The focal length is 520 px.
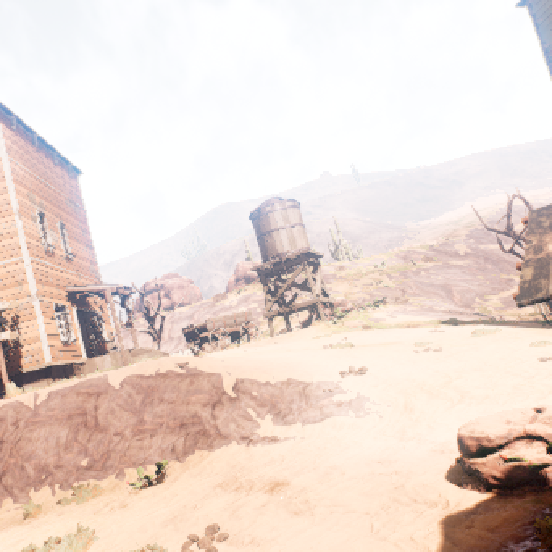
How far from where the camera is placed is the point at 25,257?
18663 millimetres

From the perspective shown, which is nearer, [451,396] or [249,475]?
[249,475]

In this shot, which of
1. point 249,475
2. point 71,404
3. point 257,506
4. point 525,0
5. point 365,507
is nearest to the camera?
point 365,507

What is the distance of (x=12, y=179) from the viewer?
19.2m

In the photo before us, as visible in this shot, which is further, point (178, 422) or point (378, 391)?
point (178, 422)

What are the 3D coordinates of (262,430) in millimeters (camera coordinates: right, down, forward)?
(-296, 3145, 10341)

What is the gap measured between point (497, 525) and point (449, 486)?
1.15m

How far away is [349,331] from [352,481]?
52.5ft

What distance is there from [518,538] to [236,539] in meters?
2.85

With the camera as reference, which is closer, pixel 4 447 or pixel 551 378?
pixel 551 378

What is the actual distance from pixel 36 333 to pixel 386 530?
16711 mm

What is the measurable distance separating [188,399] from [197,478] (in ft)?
9.36

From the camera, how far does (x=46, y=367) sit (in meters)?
18.1

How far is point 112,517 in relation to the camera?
7706mm

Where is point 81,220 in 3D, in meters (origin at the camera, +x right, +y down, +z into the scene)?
(-9.98, -2.79, 26.11)

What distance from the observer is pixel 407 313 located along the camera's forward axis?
82.5ft

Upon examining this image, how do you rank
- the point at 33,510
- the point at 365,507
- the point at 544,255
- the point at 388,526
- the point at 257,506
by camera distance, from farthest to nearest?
1. the point at 33,510
2. the point at 257,506
3. the point at 365,507
4. the point at 388,526
5. the point at 544,255

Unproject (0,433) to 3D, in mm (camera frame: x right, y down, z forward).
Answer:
(-6689, 3837, 12106)

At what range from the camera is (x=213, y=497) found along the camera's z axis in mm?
7390

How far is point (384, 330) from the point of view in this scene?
2134 cm

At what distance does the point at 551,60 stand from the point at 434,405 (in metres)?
14.5

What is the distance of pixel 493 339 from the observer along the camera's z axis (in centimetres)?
1450

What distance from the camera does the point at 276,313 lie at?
24.5 metres
